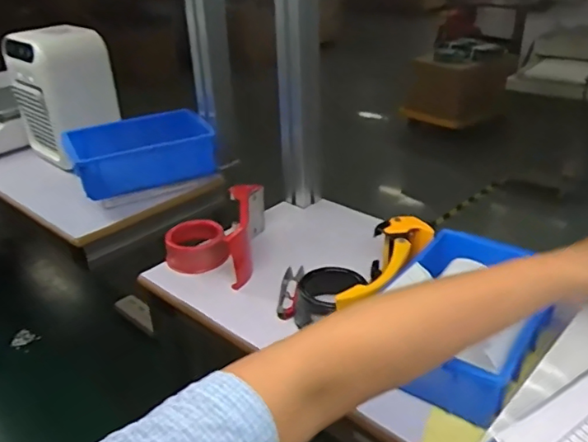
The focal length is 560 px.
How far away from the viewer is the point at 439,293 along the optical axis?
384 millimetres

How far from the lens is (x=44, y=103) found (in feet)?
2.902

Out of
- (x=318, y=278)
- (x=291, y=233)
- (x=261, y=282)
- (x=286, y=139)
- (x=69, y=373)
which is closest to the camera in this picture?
(x=318, y=278)

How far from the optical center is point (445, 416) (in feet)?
1.558

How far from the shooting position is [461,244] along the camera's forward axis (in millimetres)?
610

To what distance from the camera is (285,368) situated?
357 millimetres

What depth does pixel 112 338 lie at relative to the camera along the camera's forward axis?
1.268 metres

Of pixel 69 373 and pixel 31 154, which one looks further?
pixel 69 373

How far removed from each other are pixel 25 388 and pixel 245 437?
104.3cm

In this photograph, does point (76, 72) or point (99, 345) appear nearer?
point (76, 72)

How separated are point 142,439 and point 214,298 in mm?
323

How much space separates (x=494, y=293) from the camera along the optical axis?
0.384m

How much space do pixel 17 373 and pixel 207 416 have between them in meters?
1.045

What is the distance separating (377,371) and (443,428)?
141 mm

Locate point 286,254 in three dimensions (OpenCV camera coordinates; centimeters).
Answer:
(-0.9, 4.0, 67.5)

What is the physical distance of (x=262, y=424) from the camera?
1.075ft

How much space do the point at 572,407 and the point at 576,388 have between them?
0.072ft

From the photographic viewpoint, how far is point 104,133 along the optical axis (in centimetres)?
79.5

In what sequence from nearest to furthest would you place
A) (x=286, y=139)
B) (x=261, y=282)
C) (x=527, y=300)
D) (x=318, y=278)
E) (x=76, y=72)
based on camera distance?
(x=527, y=300)
(x=318, y=278)
(x=261, y=282)
(x=286, y=139)
(x=76, y=72)

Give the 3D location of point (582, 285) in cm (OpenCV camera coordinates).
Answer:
(20.6, 4.6, 39.9)

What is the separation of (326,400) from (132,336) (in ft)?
3.300

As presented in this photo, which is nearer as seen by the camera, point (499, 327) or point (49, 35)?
point (499, 327)

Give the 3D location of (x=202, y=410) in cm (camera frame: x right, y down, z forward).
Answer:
(-5.3, 10.9, 32.4)
